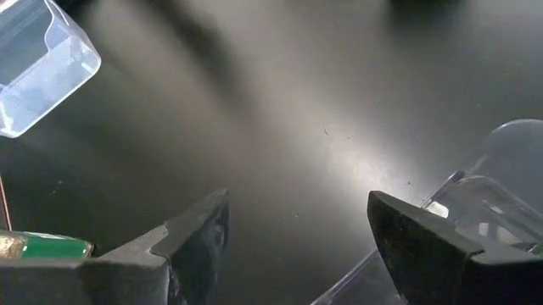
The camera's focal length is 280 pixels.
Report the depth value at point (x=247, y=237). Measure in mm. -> 268 mm.
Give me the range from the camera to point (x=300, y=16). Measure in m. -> 0.354 m.
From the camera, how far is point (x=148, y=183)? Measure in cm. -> 32.4 cm.
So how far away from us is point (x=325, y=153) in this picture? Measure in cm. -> 27.7 cm.
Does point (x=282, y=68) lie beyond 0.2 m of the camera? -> Yes.
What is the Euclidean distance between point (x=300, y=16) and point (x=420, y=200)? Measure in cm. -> 26.5 cm.
